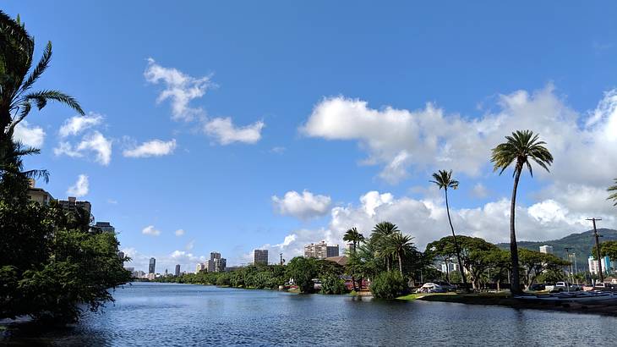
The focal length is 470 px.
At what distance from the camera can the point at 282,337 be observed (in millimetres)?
39500

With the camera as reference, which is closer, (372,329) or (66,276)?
(66,276)

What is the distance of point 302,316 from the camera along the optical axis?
6034 cm

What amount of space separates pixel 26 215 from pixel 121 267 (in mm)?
44129

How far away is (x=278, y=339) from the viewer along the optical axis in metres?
37.9

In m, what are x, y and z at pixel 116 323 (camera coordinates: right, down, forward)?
(-20.86, 16.28, 51.00)

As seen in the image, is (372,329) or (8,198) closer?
(8,198)

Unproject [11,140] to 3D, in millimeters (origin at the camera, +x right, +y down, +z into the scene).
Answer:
(-20701, -2326, 32750)

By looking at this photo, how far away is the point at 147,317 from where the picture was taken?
5988 centimetres

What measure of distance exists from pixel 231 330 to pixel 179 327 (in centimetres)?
654

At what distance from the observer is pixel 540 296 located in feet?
219

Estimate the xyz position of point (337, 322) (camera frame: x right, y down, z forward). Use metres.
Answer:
(3.16, 16.09, 50.97)

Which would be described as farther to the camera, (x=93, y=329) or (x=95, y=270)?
(x=95, y=270)

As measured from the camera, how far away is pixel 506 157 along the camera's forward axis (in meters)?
75.6

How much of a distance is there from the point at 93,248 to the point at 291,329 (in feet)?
82.3

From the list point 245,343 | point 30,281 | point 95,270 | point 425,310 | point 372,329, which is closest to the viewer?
point 30,281

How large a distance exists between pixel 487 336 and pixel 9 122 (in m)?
38.3

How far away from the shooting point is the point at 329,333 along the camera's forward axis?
137 ft

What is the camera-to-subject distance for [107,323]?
50625 millimetres

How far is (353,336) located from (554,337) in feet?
50.1

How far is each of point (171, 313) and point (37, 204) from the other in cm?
3577

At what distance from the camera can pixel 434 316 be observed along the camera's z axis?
54312mm

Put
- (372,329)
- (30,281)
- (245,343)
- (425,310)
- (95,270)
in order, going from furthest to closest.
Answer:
(425,310), (95,270), (372,329), (245,343), (30,281)
